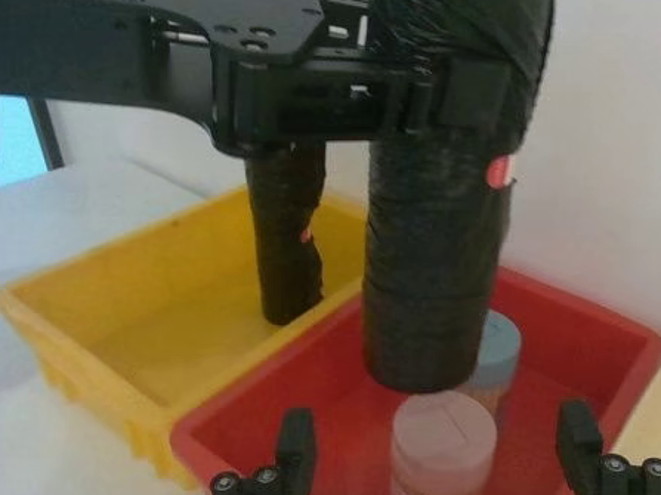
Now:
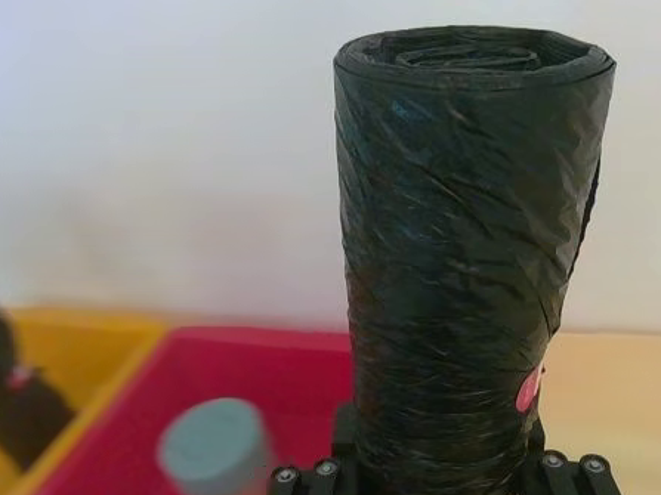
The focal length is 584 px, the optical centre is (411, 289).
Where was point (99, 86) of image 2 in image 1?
hidden
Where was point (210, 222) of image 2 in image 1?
hidden
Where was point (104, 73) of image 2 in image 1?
out of view
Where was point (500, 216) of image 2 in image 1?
on the gripper
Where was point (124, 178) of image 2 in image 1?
hidden
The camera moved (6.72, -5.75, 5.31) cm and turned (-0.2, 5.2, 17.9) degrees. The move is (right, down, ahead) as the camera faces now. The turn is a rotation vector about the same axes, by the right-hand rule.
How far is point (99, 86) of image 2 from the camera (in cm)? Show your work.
Same point in image 1: hidden, so can't triangulate
Estimated depth ~ 36.0 cm
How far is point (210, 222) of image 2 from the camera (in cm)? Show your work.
Same point in image 1: hidden, so can't triangulate
Estimated depth ~ 40.4 cm
